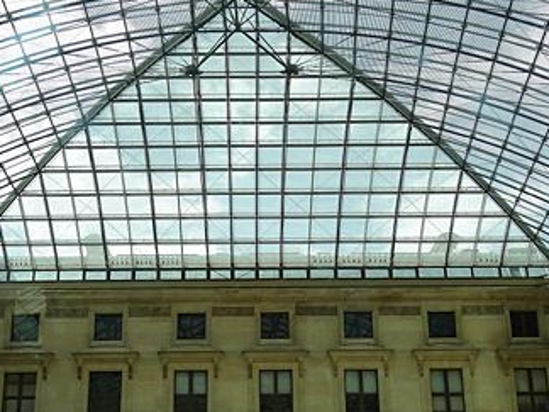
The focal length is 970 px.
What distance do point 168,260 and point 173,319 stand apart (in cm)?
337

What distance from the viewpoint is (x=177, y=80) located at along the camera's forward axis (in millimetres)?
42580

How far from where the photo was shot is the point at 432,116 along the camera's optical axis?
44.6 meters

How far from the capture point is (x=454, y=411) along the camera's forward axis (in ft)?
151

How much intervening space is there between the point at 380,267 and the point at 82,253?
15116 mm

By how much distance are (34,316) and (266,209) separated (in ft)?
41.4

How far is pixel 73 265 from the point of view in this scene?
159 feet

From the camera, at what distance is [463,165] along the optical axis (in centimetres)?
4662

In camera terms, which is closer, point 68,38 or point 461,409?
point 68,38

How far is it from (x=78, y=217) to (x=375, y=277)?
15188 mm

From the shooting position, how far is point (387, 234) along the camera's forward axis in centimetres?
4887

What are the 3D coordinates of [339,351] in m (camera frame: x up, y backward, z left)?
(-6.97, -46.37, -3.10)

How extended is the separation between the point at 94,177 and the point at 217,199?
6.12 m

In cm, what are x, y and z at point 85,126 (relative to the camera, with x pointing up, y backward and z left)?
(371, -4466, 880)

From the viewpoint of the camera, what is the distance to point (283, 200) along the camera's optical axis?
156 ft

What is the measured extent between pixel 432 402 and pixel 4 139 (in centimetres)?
2347

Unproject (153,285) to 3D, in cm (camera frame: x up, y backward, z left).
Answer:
(-394, -4745, 599)

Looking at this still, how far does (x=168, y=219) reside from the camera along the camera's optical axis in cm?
4792

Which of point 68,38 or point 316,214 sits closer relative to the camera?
point 68,38

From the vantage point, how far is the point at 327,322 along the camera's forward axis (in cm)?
4749

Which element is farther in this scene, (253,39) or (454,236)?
(454,236)
